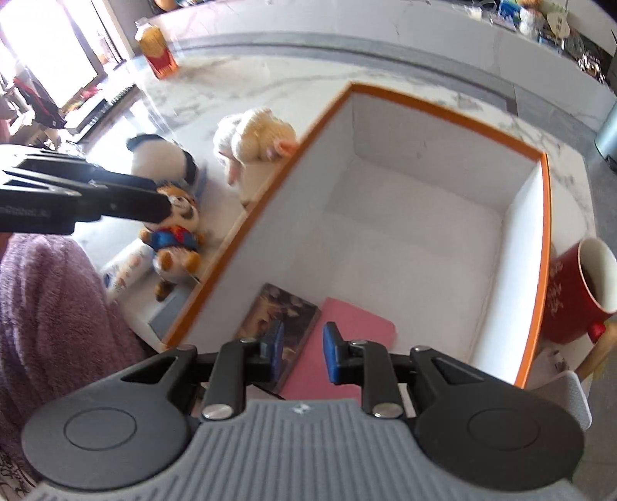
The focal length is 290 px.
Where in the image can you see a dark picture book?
(282, 316)

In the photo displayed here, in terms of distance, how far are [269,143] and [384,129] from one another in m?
0.117

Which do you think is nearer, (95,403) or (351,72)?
(95,403)

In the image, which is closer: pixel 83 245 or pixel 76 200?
pixel 76 200

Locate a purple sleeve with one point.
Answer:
[50,308]

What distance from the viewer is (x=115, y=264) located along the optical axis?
305 millimetres

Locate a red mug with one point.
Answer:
(579, 293)

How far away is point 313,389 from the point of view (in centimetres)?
20.8

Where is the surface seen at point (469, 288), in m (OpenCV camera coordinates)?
(0.148, 0.030, 0.234)

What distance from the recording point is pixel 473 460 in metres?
0.036

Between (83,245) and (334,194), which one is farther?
(83,245)

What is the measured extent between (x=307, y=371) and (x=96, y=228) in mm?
391

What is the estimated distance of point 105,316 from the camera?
0.880 feet

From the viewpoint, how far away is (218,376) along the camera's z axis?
0.068 metres

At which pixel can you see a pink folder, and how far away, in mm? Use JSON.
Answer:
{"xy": [356, 322], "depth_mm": 234}

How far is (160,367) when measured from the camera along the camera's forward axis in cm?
7.1

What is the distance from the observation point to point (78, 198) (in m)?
0.123

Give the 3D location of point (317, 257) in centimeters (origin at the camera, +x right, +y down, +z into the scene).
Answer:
(0.7, 0.1, 27.5)

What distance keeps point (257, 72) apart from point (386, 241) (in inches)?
15.61

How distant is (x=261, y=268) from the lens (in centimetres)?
24.0

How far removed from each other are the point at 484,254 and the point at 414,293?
83mm
